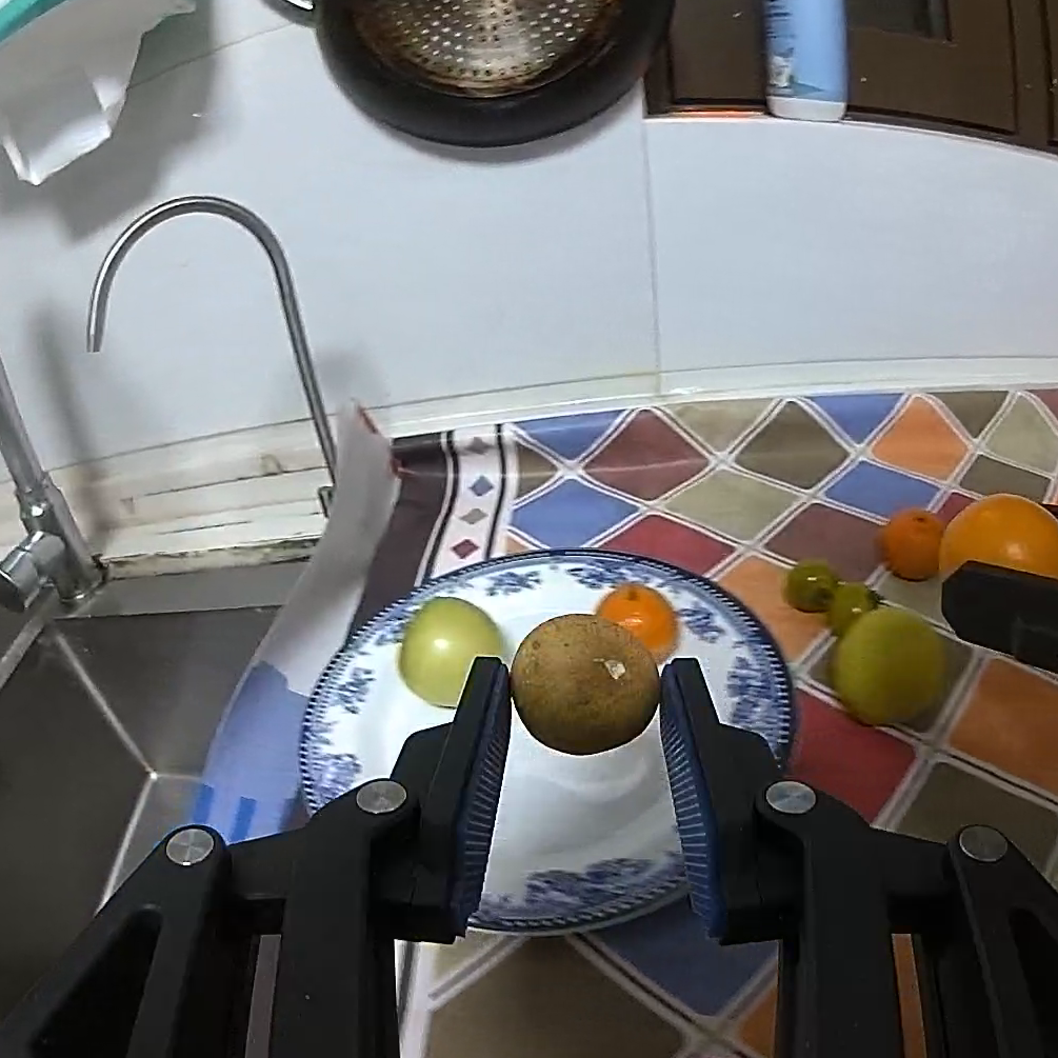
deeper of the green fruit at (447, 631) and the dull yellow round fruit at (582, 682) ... green fruit
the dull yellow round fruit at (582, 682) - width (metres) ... 0.027
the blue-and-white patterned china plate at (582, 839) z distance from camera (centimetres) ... 22.2
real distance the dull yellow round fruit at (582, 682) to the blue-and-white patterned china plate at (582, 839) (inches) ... 5.7
